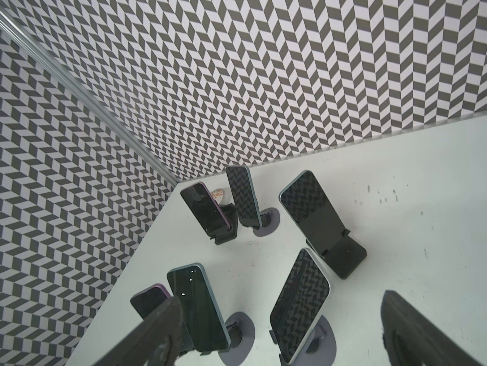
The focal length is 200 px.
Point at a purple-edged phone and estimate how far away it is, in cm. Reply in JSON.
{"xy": [202, 205], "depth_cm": 52.5}
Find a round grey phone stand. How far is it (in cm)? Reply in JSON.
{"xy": [239, 324], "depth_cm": 41.2}
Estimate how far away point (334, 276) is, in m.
0.389
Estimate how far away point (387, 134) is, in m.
0.563
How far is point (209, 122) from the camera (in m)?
0.677
